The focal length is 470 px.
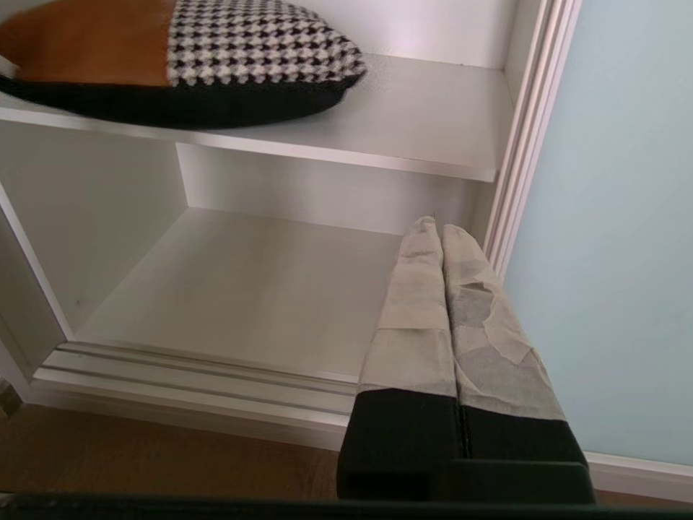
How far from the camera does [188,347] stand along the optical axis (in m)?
0.927

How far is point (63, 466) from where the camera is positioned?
823 millimetres

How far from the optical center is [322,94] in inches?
24.59

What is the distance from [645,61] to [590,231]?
17.8 centimetres

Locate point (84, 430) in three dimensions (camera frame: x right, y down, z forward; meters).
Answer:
(-0.467, 0.306, 0.874)

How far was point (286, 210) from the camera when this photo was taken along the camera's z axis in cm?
124.7

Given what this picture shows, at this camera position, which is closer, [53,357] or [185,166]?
[53,357]

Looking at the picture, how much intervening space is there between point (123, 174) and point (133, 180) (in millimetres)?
36

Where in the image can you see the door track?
(204, 376)

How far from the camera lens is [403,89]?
778 millimetres

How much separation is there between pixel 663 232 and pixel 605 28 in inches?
8.89

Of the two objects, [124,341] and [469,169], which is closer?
[469,169]

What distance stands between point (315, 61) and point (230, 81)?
110 millimetres

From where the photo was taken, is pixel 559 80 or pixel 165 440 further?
pixel 165 440

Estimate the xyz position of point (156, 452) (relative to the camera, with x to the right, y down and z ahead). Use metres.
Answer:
(-0.331, 0.336, 0.841)

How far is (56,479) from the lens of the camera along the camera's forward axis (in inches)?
31.58

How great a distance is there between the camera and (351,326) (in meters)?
0.969

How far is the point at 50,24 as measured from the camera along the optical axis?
62.5cm
